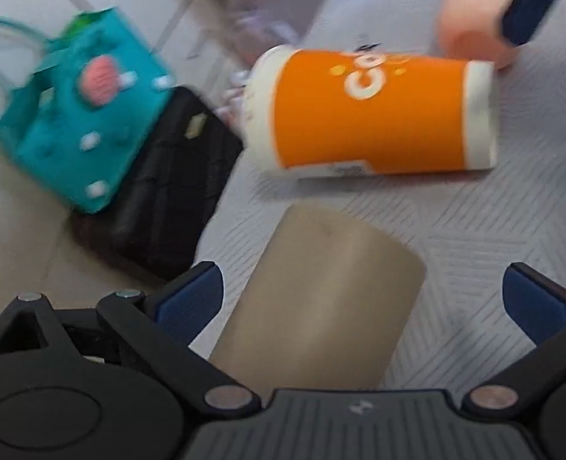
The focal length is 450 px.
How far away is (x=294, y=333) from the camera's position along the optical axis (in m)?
0.183

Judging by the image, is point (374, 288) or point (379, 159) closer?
point (374, 288)

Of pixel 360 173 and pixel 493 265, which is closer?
pixel 493 265

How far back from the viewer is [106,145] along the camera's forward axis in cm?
70.1

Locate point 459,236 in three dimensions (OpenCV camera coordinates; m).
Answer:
(0.095, 0.005, 0.233)

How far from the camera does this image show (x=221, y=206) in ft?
1.120

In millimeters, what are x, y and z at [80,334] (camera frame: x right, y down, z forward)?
(-46, 25, 94)

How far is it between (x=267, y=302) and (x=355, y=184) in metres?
0.123

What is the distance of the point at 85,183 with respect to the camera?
683 millimetres

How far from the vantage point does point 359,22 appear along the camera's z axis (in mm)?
363

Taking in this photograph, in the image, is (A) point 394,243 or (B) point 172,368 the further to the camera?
(A) point 394,243

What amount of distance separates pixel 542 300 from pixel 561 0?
27.5 cm

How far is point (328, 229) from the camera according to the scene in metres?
0.192

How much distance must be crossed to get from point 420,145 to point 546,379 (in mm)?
179

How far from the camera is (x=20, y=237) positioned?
75.6 cm

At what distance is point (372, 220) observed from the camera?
26.7 centimetres

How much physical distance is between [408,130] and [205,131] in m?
0.671
